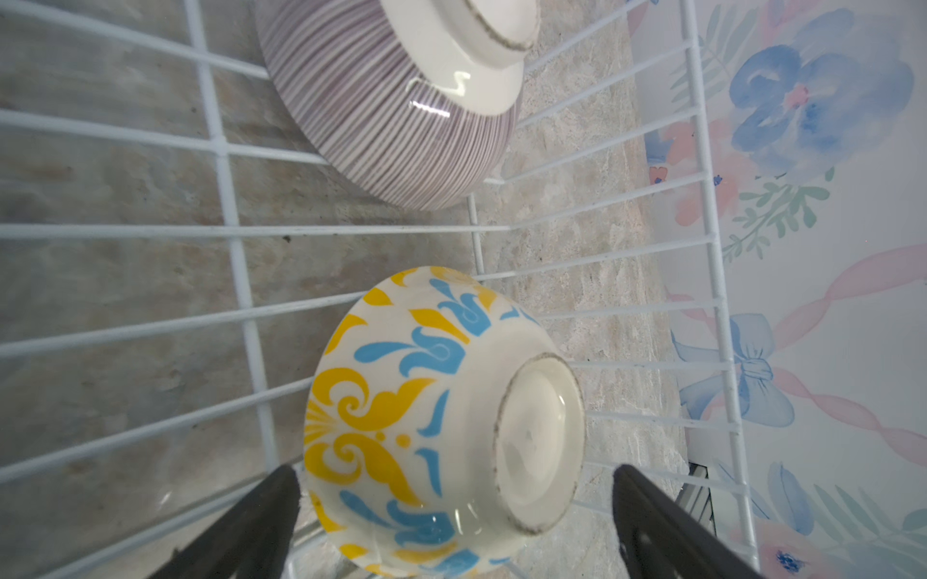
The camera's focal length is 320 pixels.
With respect to the gripper, is the purple-striped bowl at (x=392, y=126) located on the left or on the right? Left, that's it.
Which direction, left or right, aligns the end effector with the floral bowl at (x=401, y=425)? Left, that's it.
How far does the hand need to go straight ahead to be even with the purple-striped bowl at (x=392, y=126)? That'd be 2.2 inches.
If the hand keeps moving straight where it points, how far until the fingertips are level with the floral bowl at (x=401, y=425)? Around 0.4 inches to go.
